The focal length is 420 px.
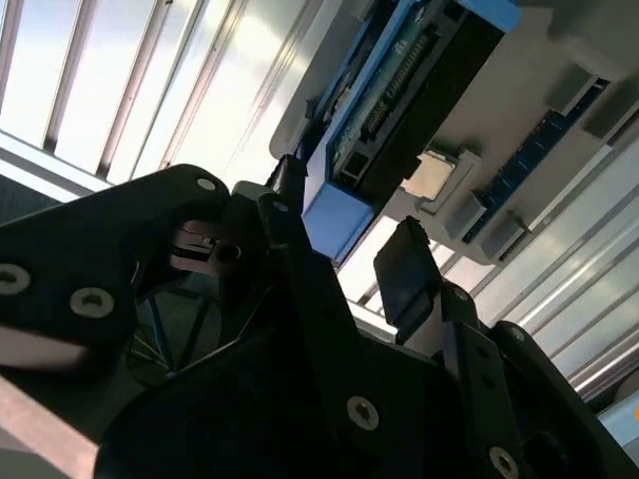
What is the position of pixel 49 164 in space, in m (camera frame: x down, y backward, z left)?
(-0.057, -0.311, 0.203)

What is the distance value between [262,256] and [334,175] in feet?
0.172

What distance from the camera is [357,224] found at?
15.3 cm

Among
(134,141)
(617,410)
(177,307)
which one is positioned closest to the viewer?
(134,141)

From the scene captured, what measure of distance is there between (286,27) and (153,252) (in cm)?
21.8

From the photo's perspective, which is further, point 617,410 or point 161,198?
point 617,410

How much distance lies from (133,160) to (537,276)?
0.346 m

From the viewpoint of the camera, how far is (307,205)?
154 millimetres

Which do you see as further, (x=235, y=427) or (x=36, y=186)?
(x=36, y=186)

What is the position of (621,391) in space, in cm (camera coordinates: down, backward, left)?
(15.0, -40.7, -29.7)

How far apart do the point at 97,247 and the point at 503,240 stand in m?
0.297

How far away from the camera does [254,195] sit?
0.121 metres

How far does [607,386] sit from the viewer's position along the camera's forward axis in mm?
426

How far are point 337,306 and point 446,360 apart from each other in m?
0.031

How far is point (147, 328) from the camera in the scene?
1.444 meters

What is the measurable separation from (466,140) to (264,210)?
223 millimetres

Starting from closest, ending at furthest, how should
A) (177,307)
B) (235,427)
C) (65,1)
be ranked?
1. (235,427)
2. (65,1)
3. (177,307)

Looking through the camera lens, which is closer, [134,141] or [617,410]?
[134,141]

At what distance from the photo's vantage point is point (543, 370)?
0.109 meters

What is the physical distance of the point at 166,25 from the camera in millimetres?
263

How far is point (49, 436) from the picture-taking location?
6.1 cm

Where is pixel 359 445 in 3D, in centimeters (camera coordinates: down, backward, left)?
(3.1, -6.2, -0.6)

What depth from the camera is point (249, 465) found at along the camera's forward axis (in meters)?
0.060
